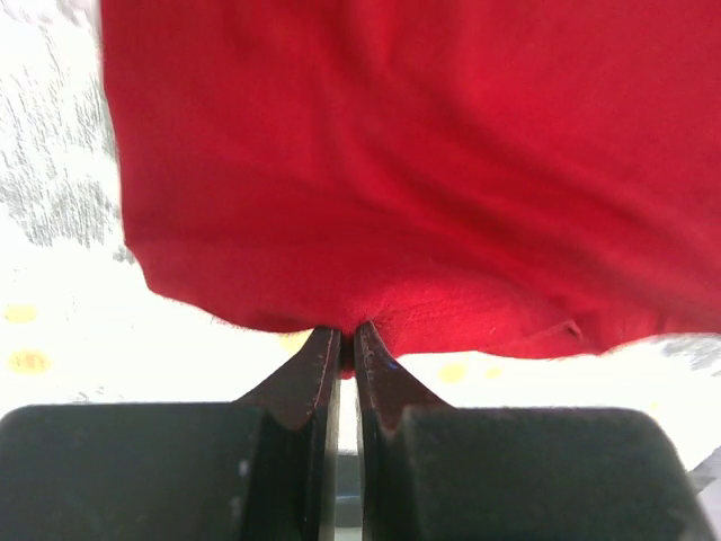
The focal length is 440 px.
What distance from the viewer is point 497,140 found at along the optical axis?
259mm

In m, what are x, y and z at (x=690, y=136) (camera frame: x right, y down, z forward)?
(0.230, -0.094, 0.297)

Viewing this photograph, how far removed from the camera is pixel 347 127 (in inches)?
9.22

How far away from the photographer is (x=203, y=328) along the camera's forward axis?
30.0 centimetres

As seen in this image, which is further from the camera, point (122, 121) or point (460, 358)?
point (460, 358)

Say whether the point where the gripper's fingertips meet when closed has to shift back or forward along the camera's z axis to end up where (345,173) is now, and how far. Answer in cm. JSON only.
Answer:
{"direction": "forward", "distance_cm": 9.2}

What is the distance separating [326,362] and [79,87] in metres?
0.20

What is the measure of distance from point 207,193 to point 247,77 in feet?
0.20

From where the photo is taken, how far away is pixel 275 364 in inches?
13.08

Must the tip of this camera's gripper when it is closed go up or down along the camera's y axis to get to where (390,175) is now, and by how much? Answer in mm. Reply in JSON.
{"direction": "up", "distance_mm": 74}

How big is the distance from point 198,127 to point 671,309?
348mm

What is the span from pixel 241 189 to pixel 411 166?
9.6 centimetres

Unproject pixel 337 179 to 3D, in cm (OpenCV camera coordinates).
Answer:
(-0.8, -5.2, 24.1)

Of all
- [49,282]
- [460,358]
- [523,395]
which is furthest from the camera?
[523,395]

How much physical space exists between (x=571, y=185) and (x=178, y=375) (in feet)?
0.98

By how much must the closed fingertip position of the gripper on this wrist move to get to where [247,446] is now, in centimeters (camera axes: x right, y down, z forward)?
(-0.8, -0.2, -11.0)

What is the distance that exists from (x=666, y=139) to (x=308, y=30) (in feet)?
0.82

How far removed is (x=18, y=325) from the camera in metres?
0.27

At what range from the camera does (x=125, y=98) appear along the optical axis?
0.693 feet

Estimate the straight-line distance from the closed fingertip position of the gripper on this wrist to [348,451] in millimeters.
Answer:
296

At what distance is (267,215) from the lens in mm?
226

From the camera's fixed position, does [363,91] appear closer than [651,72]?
Yes

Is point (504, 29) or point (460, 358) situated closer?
point (504, 29)

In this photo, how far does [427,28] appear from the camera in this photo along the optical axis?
0.22 metres

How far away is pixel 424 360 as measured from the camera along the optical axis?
1.204 feet

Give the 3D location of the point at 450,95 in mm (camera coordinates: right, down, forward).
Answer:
(54, -97, 239)

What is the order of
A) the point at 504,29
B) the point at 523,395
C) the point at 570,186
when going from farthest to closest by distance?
the point at 523,395 > the point at 570,186 > the point at 504,29
